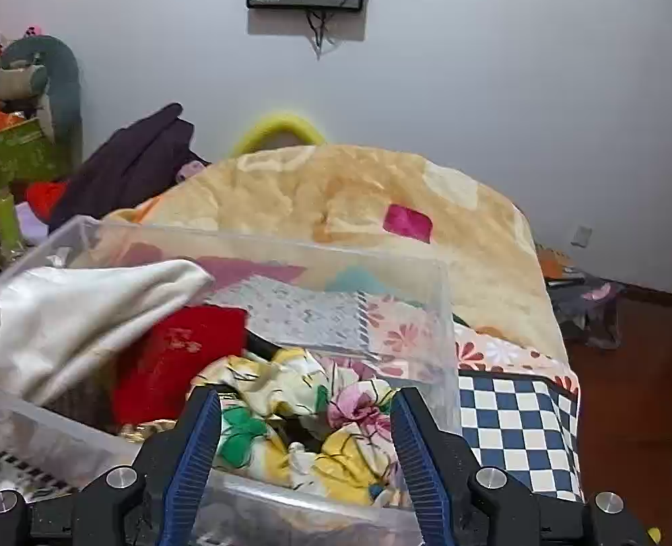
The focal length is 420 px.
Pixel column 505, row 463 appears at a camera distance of 20.5 cm.
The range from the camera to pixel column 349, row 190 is 74.2 cm.
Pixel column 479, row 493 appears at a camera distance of 7.0 cm.
